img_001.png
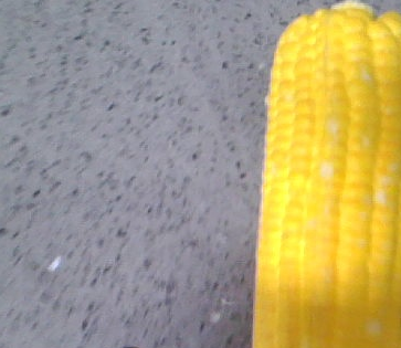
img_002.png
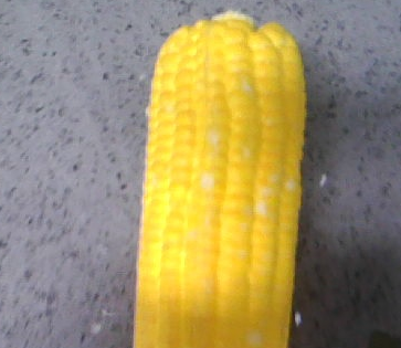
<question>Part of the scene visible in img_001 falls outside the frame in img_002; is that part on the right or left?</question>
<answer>left</answer>
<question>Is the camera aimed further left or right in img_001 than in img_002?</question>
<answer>left</answer>
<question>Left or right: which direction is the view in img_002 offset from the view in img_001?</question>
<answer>right</answer>
